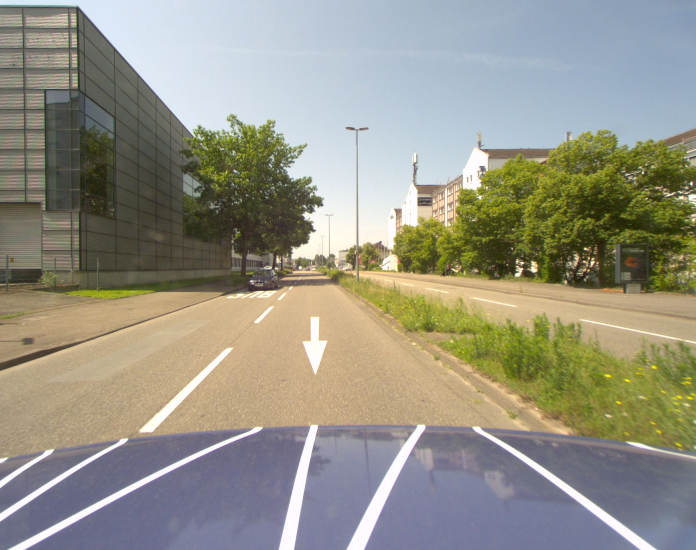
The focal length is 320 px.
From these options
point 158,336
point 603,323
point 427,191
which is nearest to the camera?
point 158,336

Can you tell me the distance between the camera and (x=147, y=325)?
29.3ft

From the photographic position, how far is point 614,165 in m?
19.7

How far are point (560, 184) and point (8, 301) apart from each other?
2809 cm

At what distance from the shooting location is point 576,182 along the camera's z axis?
60.1 feet

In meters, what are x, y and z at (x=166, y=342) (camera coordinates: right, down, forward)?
(-4.25, 1.56, 6.97)

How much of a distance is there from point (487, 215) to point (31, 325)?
95.1 feet

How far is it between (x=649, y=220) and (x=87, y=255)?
2956 centimetres

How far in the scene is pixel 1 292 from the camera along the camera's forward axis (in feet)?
39.3

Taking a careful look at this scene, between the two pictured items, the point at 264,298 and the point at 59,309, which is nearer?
the point at 59,309

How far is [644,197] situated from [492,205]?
35.3 feet

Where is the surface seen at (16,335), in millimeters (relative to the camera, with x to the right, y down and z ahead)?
(-8064, 1475, 6859)

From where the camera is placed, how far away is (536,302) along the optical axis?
49.7 ft

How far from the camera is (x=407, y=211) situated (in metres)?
75.7

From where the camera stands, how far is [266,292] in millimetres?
19106

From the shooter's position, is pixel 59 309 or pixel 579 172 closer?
pixel 59 309

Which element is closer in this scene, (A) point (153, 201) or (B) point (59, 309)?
(B) point (59, 309)

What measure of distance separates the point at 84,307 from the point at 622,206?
25.8 m

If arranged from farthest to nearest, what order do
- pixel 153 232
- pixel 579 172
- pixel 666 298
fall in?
pixel 153 232 → pixel 579 172 → pixel 666 298

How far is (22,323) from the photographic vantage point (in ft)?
26.5

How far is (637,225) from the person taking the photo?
17676mm

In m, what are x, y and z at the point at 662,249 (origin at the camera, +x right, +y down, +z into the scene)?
(15.56, -1.30, 17.76)

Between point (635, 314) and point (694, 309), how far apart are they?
201 cm
